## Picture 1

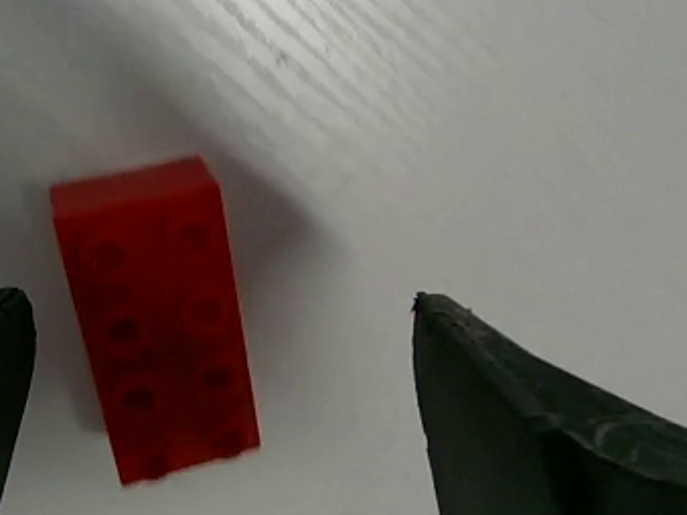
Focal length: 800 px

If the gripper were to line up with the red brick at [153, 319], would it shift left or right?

Left

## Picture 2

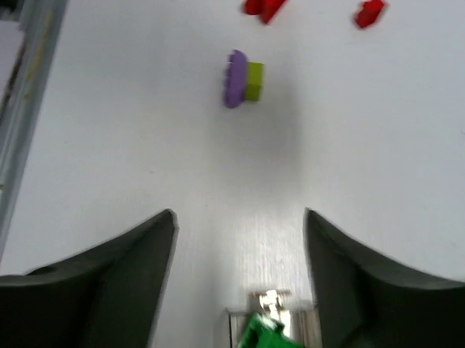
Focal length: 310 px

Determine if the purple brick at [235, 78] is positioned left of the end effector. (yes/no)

Yes

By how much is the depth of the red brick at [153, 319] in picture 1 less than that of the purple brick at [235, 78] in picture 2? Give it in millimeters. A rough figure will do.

200 mm

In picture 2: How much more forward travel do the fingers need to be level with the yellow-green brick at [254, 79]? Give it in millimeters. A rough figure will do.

238 mm

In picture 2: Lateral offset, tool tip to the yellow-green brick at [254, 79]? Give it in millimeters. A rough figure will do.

7 mm to the right

